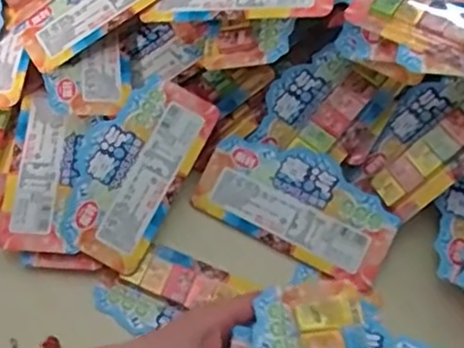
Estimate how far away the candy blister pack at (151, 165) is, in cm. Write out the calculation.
Opposite edges: (176, 84), (83, 253)
True size ~ 14.7 cm
Size in the image = sqrt((176 - 83)**2 + (253 - 84)**2) = 193 px
Focal length ~ 650 px
Distance = focal length * true size / size in the image = 650 * 14.7 / 193 = 49.5 cm
